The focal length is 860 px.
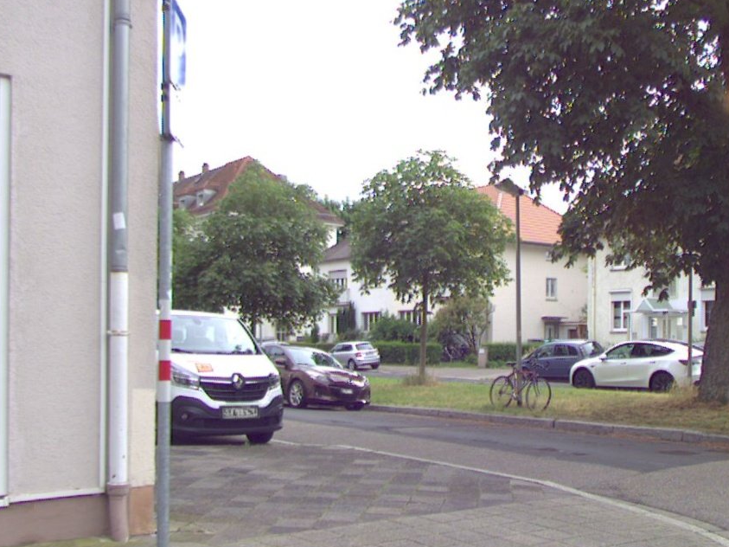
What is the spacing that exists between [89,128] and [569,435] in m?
9.26

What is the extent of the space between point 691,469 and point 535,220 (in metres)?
43.8

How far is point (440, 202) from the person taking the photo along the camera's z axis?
24194 mm

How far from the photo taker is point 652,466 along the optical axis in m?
9.71

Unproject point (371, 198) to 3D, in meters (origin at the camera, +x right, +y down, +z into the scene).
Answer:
(0.25, -2.14, 26.14)

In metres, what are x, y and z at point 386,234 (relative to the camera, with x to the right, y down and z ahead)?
(0.68, -1.12, 25.96)

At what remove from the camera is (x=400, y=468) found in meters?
9.43

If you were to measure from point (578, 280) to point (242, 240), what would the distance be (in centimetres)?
2686

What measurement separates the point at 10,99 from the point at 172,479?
13.1 ft

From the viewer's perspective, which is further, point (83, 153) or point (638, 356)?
point (638, 356)

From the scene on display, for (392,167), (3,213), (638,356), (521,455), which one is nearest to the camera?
(3,213)

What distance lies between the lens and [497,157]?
52.0 ft

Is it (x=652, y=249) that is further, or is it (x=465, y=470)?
(x=652, y=249)

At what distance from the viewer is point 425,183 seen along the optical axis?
2494 cm

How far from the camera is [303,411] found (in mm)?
17731

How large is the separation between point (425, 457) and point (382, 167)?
1613 cm

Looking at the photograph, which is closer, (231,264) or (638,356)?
(638,356)

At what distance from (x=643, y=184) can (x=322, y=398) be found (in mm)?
8025

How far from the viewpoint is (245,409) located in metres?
11.9

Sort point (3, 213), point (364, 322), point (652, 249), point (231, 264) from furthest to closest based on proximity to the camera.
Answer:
1. point (364, 322)
2. point (231, 264)
3. point (652, 249)
4. point (3, 213)

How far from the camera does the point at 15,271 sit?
5.77 metres

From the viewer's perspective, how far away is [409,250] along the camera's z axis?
23923 mm

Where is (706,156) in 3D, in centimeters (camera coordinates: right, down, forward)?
(726, -239, 1806)
